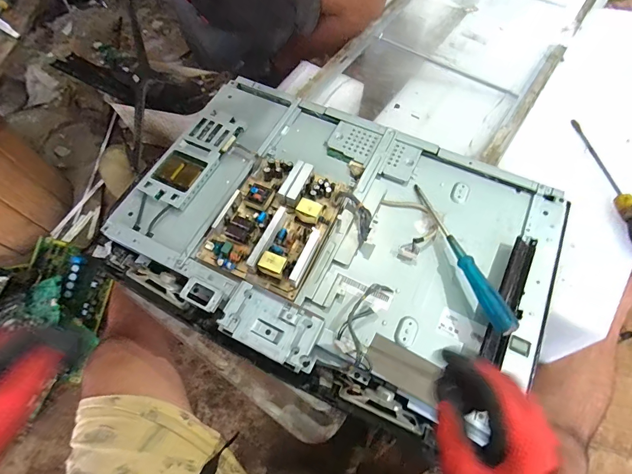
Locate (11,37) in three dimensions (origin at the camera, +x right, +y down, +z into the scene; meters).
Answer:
(-0.445, -0.292, 0.506)

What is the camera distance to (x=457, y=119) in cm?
66.7

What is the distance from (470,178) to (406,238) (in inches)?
6.08

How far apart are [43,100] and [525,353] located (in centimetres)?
146.3

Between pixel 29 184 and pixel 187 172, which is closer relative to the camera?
pixel 187 172

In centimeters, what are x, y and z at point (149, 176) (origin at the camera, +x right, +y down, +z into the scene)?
(-26.9, -9.8, 55.8)

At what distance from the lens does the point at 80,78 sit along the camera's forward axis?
109.1 cm

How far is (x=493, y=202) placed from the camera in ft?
1.738

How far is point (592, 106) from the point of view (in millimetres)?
659

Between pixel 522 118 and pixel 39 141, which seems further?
pixel 39 141

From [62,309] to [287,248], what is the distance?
1.941 feet

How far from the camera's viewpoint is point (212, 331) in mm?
460

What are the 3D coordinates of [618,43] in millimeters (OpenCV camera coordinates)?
(640, -409, 730)

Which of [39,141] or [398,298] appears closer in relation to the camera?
[398,298]

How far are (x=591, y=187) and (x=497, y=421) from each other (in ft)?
1.633

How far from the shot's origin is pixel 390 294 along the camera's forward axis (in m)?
0.469

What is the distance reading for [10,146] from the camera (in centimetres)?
74.6

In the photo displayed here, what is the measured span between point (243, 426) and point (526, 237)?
638mm

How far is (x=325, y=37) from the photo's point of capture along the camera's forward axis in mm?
763

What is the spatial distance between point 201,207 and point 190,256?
0.291ft

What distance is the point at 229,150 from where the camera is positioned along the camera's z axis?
58.2 cm

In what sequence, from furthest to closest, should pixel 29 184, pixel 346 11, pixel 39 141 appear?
1. pixel 39 141
2. pixel 29 184
3. pixel 346 11

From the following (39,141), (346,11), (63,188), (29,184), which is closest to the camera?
(346,11)
